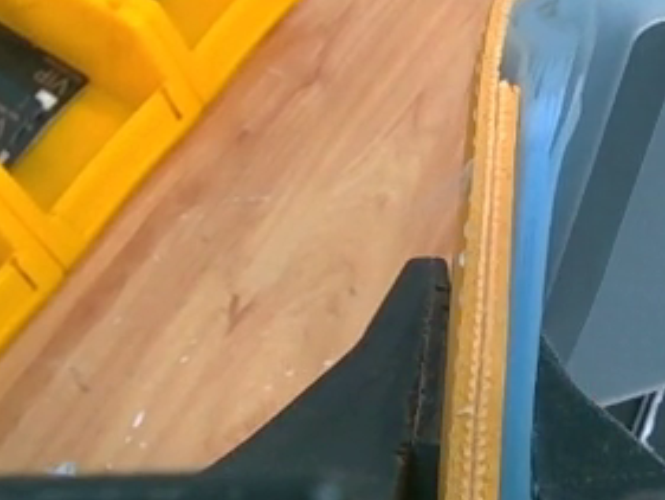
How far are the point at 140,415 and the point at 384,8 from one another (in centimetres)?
30.7

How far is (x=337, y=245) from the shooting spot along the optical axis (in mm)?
593

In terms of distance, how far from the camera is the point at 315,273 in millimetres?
583

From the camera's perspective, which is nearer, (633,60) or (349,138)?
(633,60)

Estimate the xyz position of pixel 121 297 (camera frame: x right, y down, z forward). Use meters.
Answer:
(-0.108, 0.024, 0.560)

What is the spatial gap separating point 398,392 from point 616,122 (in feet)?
0.141

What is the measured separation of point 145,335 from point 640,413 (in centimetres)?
28.0

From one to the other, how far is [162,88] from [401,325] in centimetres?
45.4

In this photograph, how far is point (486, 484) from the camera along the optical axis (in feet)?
0.264

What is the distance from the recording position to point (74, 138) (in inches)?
23.14

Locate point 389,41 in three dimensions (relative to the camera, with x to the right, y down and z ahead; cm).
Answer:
(3.8, -13.6, 66.2)

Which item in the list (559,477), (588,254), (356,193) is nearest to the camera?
(559,477)

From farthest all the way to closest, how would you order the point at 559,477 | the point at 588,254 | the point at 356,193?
the point at 356,193 → the point at 588,254 → the point at 559,477

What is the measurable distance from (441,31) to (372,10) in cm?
4.8

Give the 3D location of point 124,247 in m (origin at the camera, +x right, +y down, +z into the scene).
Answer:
(-0.109, -0.002, 0.571)

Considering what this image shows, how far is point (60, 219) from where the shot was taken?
1.714 ft

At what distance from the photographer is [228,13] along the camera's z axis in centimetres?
59.4

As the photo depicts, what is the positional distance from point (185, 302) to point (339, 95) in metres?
0.164

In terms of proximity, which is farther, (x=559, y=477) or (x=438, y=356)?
(x=438, y=356)

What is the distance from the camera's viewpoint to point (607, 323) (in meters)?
0.150

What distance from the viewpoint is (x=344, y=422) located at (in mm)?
98

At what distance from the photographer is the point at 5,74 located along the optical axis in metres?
0.586

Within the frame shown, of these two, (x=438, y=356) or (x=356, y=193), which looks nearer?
(x=438, y=356)
